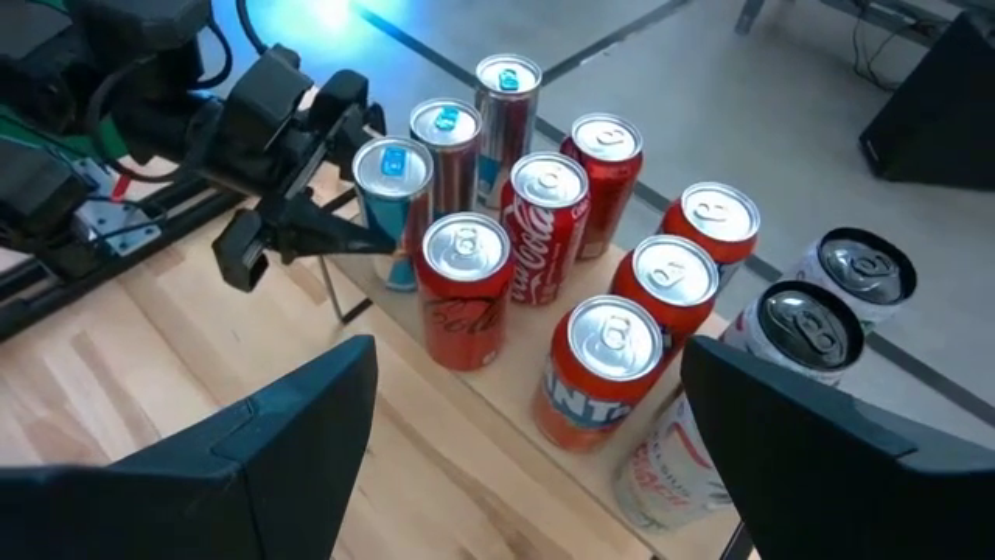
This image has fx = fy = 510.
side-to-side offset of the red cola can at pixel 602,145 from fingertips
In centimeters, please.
right by 6.9 cm
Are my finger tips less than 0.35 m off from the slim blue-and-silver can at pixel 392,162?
yes
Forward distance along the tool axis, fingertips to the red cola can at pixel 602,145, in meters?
about 0.298 m
